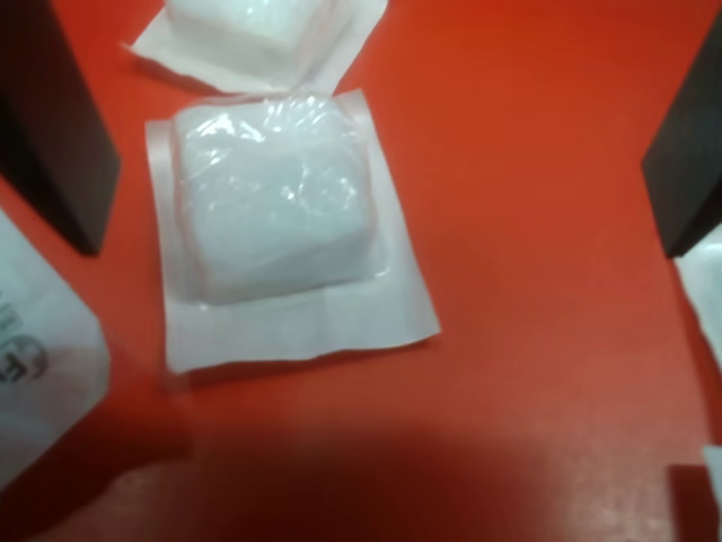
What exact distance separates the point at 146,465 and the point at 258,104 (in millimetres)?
98

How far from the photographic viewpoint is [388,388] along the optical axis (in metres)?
0.178

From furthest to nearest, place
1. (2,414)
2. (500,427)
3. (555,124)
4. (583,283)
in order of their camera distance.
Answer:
1. (555,124)
2. (583,283)
3. (500,427)
4. (2,414)

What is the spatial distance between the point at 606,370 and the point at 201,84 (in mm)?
155

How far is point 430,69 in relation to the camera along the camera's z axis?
23.9cm

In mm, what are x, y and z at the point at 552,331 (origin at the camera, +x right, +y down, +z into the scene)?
(52, 18, 188)

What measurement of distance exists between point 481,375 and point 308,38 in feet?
0.400

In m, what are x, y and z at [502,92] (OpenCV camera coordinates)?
(0.048, -0.058, 0.234)

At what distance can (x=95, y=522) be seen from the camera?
0.525 feet

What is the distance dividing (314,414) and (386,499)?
0.027 m

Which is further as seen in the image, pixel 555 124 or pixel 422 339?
pixel 555 124

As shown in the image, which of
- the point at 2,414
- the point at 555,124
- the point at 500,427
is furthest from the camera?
the point at 555,124

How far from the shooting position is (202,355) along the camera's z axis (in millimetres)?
175

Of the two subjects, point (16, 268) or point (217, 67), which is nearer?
point (16, 268)

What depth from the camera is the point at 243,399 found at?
0.176 meters

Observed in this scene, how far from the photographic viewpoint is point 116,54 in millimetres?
240

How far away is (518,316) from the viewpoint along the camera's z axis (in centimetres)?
19.0

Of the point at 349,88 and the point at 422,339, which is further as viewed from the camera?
the point at 349,88

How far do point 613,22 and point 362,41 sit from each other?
92 millimetres

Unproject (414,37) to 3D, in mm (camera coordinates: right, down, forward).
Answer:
(19, -81, 247)

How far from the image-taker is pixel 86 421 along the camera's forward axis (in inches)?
6.78

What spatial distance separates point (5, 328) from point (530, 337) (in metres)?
0.128

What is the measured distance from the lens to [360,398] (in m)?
0.177
